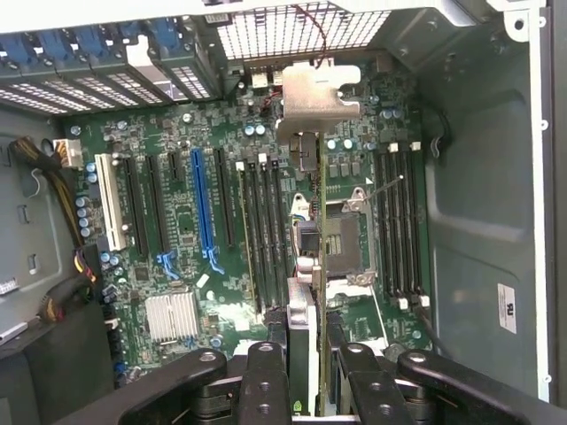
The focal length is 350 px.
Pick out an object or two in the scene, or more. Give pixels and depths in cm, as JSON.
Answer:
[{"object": "bracket", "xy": [310, 93], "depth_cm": 12.9}, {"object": "CPU socket", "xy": [341, 240], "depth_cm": 32.7}, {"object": "thin card", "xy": [306, 328], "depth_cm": 12.9}]

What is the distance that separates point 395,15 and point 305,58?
0.272ft

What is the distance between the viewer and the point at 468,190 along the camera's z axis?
262 mm

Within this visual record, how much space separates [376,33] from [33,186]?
0.936ft

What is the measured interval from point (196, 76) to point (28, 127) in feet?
0.483

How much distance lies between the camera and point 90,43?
191mm

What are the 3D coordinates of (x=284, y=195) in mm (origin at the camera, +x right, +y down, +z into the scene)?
(2, -20, 322)

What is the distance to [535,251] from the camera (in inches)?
7.20

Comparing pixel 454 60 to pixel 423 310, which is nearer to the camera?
pixel 454 60

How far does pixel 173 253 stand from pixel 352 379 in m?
0.262

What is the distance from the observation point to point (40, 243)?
0.274m

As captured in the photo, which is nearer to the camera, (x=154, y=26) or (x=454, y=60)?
(x=154, y=26)

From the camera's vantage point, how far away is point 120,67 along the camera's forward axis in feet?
0.686

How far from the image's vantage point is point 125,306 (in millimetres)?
327

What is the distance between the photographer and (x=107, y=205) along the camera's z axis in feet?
1.001

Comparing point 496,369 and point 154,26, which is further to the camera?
point 496,369

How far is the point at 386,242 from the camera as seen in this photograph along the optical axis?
328 mm

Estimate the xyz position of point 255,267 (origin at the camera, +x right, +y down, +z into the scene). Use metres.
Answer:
(-0.025, 0.047, 0.325)
